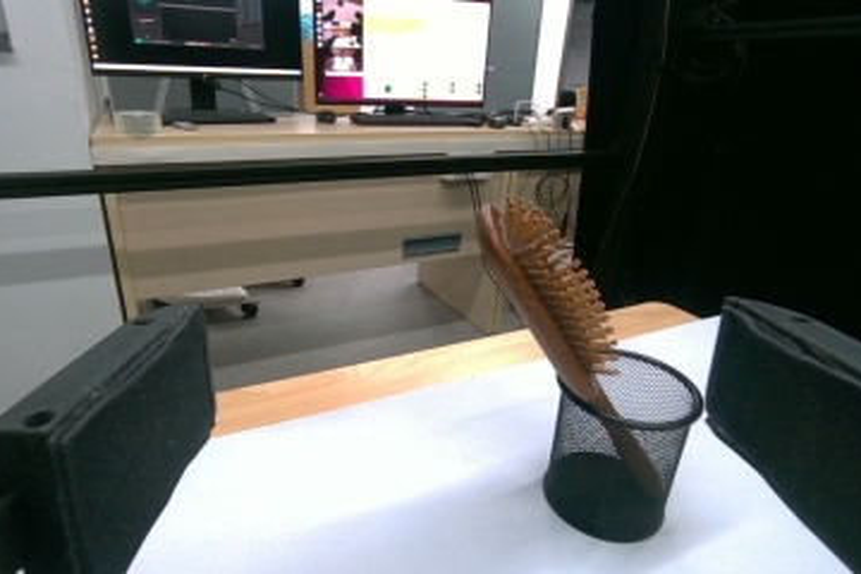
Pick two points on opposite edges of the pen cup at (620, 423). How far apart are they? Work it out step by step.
True size ≈ 12.4 cm
Edge pixels: (583, 529), (643, 358)
Size in the image = √((643 - 583)² + (529 - 358)²) = 181 px
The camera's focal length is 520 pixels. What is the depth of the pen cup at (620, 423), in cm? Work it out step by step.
Distance = focal length × true size / size in the image = 520 × 12.4 / 181 = 35.6 cm
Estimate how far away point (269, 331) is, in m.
1.882
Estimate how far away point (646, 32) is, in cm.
135.9
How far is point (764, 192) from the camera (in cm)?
136.3
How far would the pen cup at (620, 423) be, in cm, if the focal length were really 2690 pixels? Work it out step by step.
Distance = focal length × true size / size in the image = 2690 × 12.4 / 181 = 184.3 cm
